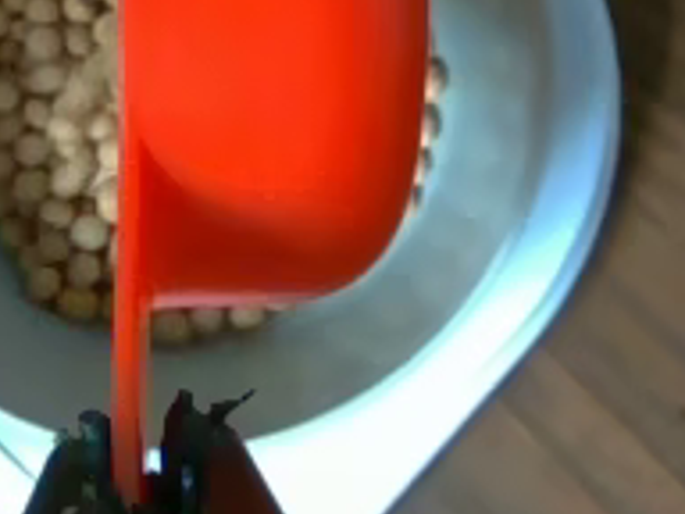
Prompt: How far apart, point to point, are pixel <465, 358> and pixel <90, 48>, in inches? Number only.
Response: 3.5

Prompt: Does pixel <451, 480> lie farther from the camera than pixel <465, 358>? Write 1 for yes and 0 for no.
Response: 1

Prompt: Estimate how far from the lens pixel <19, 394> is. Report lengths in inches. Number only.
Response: 7.2

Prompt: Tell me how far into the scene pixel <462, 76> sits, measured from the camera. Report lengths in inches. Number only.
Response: 8.1

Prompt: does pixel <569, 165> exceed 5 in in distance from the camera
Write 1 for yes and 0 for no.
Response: 1

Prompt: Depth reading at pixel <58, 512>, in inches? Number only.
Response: 3.4

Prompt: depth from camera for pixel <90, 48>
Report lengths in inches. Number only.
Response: 8.1

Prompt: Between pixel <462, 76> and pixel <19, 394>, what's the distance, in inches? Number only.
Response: 3.6

